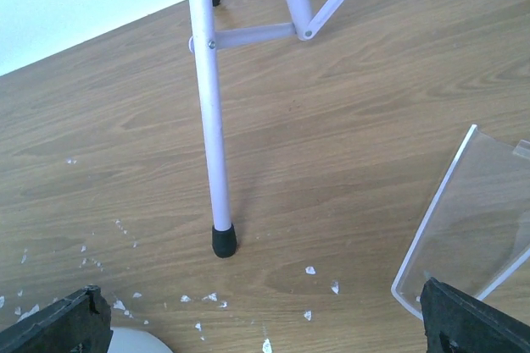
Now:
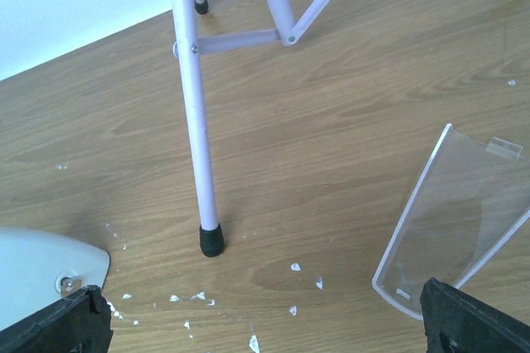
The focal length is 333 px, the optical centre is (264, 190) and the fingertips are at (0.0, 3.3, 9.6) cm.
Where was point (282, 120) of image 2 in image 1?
[297, 117]
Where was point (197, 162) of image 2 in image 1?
[211, 160]
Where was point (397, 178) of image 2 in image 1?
[417, 180]
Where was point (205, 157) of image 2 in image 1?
[220, 156]
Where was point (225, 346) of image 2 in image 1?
[238, 350]
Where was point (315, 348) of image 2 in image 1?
out of view
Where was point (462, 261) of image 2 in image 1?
[486, 270]
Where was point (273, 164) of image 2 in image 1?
[287, 163]
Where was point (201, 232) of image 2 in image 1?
[214, 232]
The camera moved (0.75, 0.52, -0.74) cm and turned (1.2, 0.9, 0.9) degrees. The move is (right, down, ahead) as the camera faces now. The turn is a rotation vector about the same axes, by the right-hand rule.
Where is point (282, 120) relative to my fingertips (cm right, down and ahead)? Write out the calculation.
Same point in image 1: (297, 117)
Lens distortion: small
With the camera's turn undone = (297, 117) rotated by (-1.2, -0.9, -0.9) degrees = (291, 124)
Parallax in x = 291 - 282 = 9 px, too small to triangulate
Depth by eye ≈ 32.2 cm
Right of the camera = (x - centre x) × depth / focal length = (282 - 264) × 32.2 / 333 = 1.7 cm
Down from the camera = (y - centre y) × depth / focal length = (120 - 190) × 32.2 / 333 = -6.8 cm
Offset = (right, down, depth) - fingertips = (1.7, -6.8, 32.2) - (0.0, 3.3, 9.6) = (1.7, -10.1, 22.6) cm
Between the fingers? no
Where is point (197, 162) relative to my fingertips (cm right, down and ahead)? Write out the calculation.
Same point in image 1: (211, 160)
Lens distortion: small
With the camera's turn undone = (211, 160) rotated by (-1.2, -0.9, -0.9) degrees = (205, 168)
Parallax in x = 205 - 197 = 8 px, too small to triangulate
Depth by eye ≈ 23.5 cm
Right of the camera = (x - centre x) × depth / focal length = (197 - 264) × 23.5 / 333 = -4.7 cm
Down from the camera = (y - centre y) × depth / focal length = (162 - 190) × 23.5 / 333 = -2.0 cm
Offset = (right, down, depth) - fingertips = (-4.7, -2.0, 23.5) - (0.0, 3.3, 9.6) = (-4.7, -5.3, 13.9) cm
Between the fingers? no
